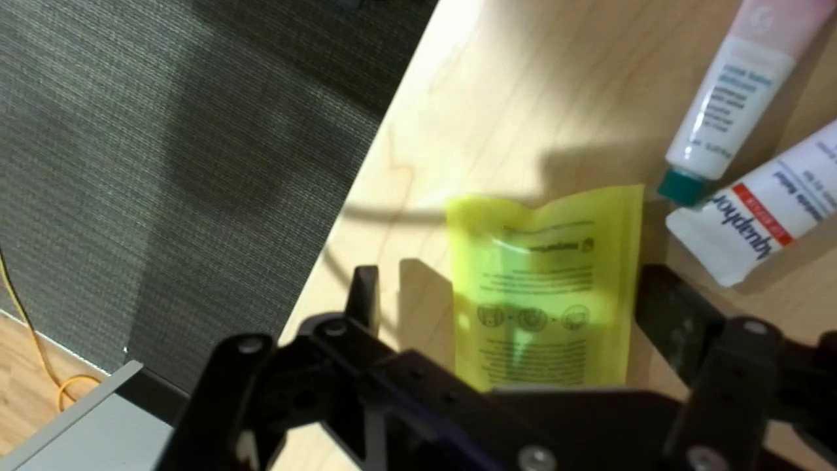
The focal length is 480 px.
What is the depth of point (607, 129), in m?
0.150
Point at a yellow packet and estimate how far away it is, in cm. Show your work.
Position in the image: (547, 259)
Opposite edges: (454, 294), (634, 284)
Apparent span = √((634 − 454)² + (294 − 284)²) = 180 px
Real span ≈ 6.0 cm
Distance = focal length × real span / apparent span = 480 × 6.0 / 180 = 16.0 cm
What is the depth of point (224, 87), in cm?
100.9
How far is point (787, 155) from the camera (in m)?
0.130
